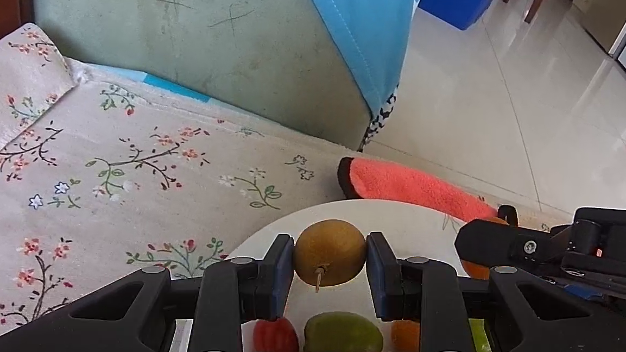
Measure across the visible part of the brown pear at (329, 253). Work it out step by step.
Real size: about 2.5 cm
Opposite edges: (321, 221), (338, 285)
Apparent size = sqrt((338 - 321)^2 + (285 - 221)^2) = 66 px
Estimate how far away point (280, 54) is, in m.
0.282
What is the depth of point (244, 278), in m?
0.103
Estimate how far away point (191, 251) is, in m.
0.205
